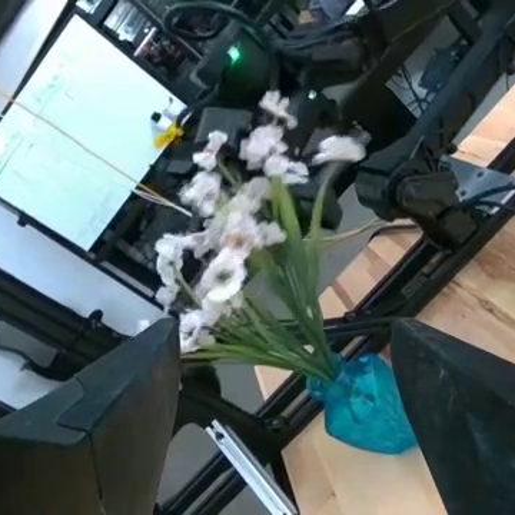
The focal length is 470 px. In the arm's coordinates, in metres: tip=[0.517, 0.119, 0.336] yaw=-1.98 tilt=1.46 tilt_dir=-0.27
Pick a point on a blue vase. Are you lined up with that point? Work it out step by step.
Blue vase: pixel (368, 424)
Where the gripper would land if it went straight down: right of the image
Offset right in the image ~ -0.145 m
Offset up in the image ~ 0.203 m
Image right, in the arm's axes = (cos(yaw), sin(yaw)) = (cos(-1.98), sin(-1.98)) = (-0.398, -0.917)
Image up, in the arm's axes = (-sin(yaw), cos(yaw)) = (0.917, -0.398)
Move = offset right * image right + offset up * image up = -0.145 * (-0.398, -0.917) + 0.203 * (0.917, -0.398) = (0.244, 0.052) m
Target = tip + move = (0.517, 0.119) + (0.244, 0.052) = (0.761, 0.171) m
Distance to move = sqrt(0.244**2 + 0.052**2) = 0.249 m
Lined up (within 0.02 m)? 0.249 >= 0.02, so no
